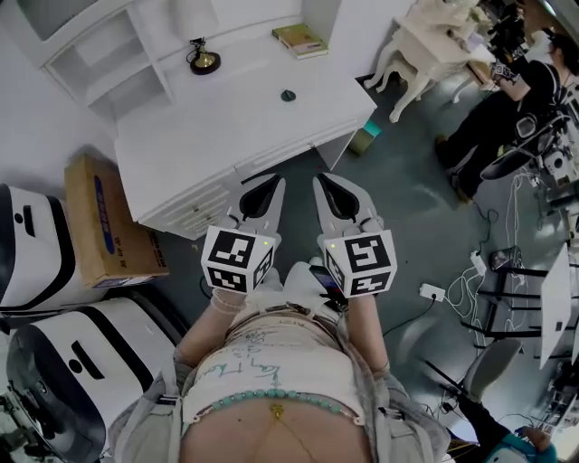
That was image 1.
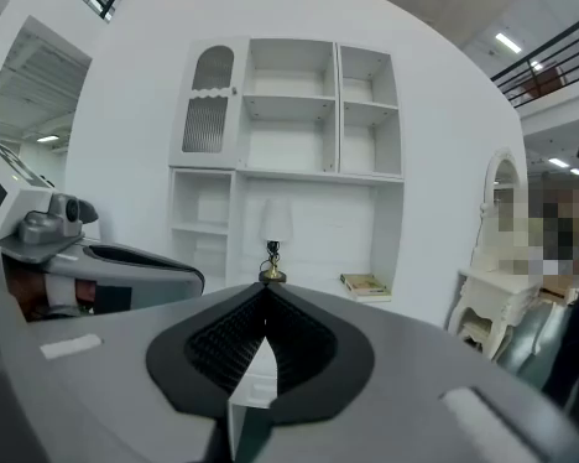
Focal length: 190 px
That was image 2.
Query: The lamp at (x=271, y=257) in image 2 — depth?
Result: 34.4 inches
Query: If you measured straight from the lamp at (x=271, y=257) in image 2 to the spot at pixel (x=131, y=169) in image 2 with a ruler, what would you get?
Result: 40.0 inches
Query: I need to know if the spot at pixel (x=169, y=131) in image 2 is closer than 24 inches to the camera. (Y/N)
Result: N
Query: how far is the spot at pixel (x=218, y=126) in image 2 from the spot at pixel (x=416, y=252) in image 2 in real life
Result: 48.0 inches
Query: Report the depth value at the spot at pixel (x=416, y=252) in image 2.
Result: 39.9 inches
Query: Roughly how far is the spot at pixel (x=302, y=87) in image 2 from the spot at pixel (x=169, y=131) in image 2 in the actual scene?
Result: 32.2 inches
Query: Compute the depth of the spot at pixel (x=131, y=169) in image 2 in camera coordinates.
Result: 34.7 inches
